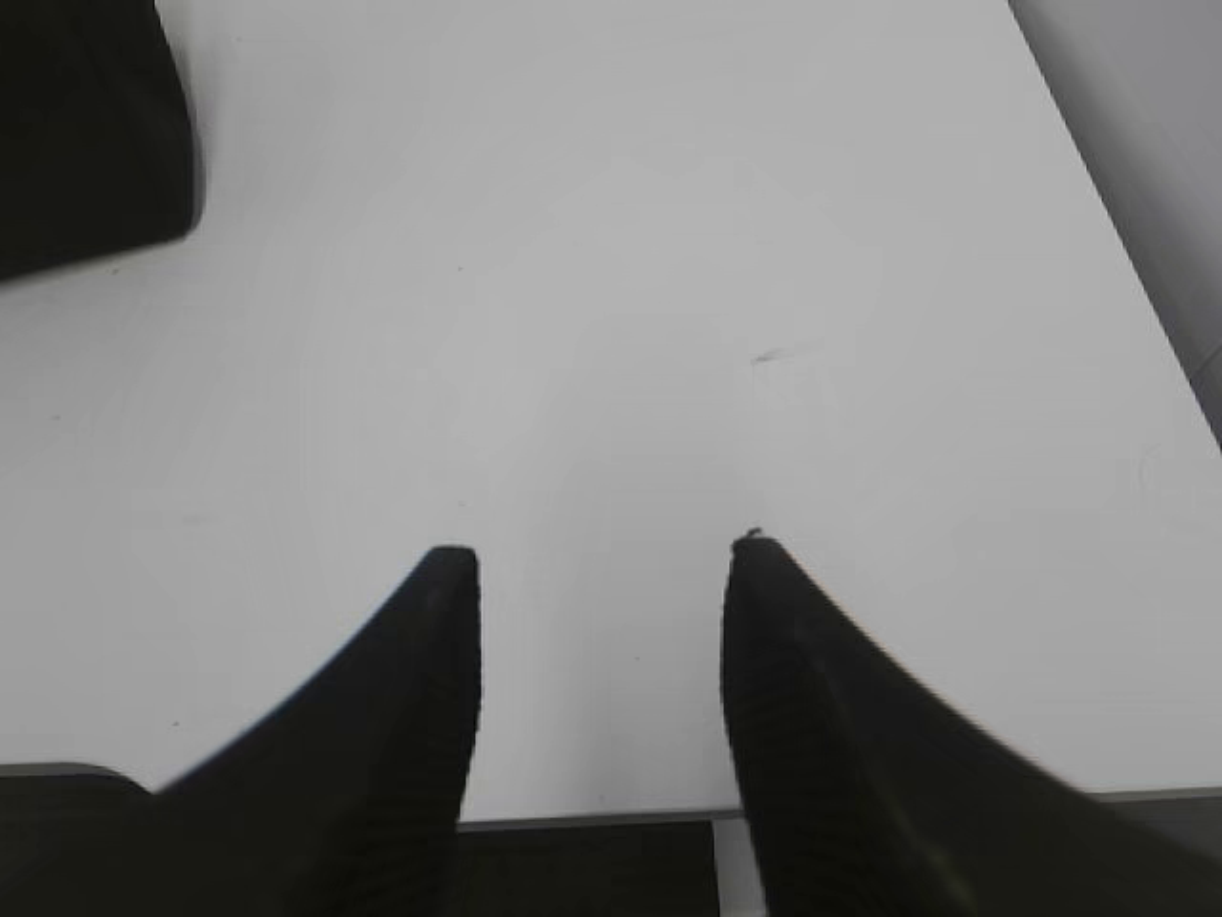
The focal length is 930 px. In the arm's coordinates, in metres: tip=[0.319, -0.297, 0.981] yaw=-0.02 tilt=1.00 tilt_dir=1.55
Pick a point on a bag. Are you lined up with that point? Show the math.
Bag: pixel (86, 113)
Spot straight below the gripper: (599, 861)
Gap right in the picture ≈ -0.190 m
Gap up in the picture ≈ 0.250 m
Picture right, in the arm's axes = (cos(yaw), sin(yaw)) = (cos(-0.02), sin(-0.02)) = (1.000, -0.020)
Picture up, in the arm's axes = (-sin(yaw), cos(yaw)) = (0.020, 1.000)
Move = gap right × picture right + gap up × picture up = -0.190 × (1.000, -0.020) + 0.250 × (0.020, 1.000) = (-0.185, 0.254) m
Goal = tip + move = (0.319, -0.297) + (-0.185, 0.254) = (0.134, -0.043) m
Length of the move = √((-0.185)² + 0.254²) = 0.314 m
Lined up (within 0.02 m)? 0.314 ≥ 0.02, so no
